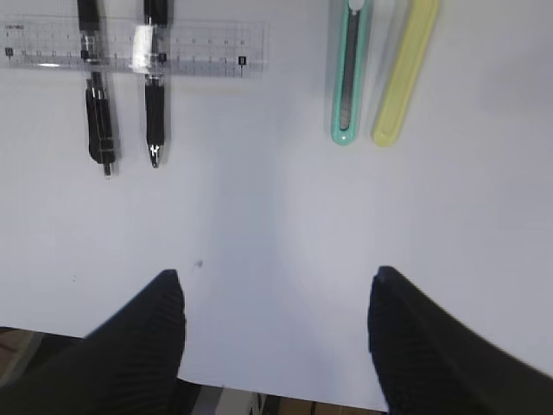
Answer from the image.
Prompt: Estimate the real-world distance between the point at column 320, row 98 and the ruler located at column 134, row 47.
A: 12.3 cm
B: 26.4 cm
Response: A

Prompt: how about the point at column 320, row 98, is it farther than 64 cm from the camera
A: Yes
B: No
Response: B

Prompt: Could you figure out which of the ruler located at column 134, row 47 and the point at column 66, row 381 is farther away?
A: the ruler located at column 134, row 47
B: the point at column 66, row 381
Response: A

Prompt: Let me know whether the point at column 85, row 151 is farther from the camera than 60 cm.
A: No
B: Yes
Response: A

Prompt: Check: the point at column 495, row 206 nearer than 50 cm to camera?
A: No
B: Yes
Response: B

